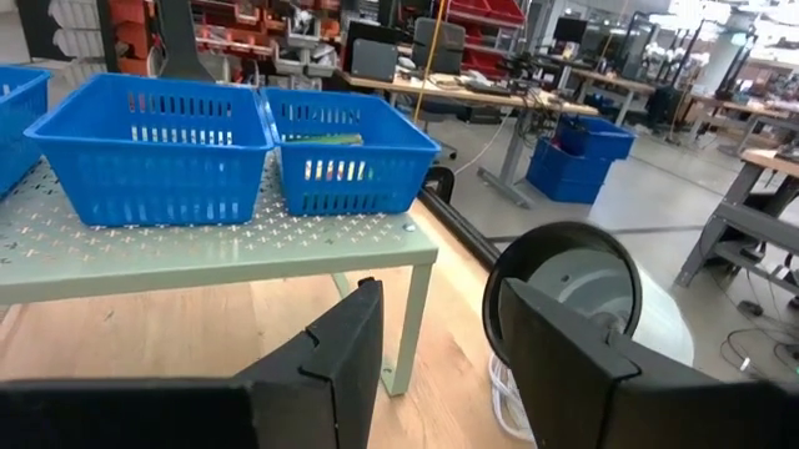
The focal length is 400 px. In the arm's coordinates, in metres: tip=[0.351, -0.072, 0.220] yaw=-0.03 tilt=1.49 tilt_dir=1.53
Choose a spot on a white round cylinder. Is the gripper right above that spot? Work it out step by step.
White round cylinder: at (588, 293)
Where the gripper would land: below the image
Offset right in the image ≈ 0.171 m
Offset up in the image ≈ 0.203 m
Image right, in the arm's axes = (cos(yaw), sin(yaw)) = (cos(-0.03), sin(-0.03)) = (1.000, -0.030)
Image up, in the arm's axes = (-sin(yaw), cos(yaw)) = (0.030, 1.000)
Move = offset right × image right + offset up × image up = 0.171 × (1.000, -0.030) + 0.203 × (0.030, 1.000) = (0.177, 0.198) m
Target = tip + move = (0.351, -0.072) + (0.177, 0.198) = (0.528, 0.126) m
Distance to move = √(0.177² + 0.198²) = 0.266 m
Lined up (within 0.02 m)? 0.266 ≥ 0.02, so no
